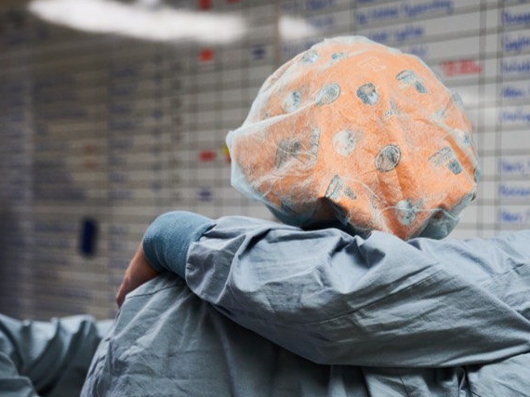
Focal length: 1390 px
Determine the physical width of the clear hair net over cap seen at x=357, y=142.
Answer: The physical width of the clear hair net over cap seen at x=357, y=142 comes out to 0.26 metres.
Estimate how far from the lens the clear hair net over cap seen at x=357, y=142 is.
Answer: Seen from the camera, the clear hair net over cap seen at x=357, y=142 lies at a depth of 1.53 metres.
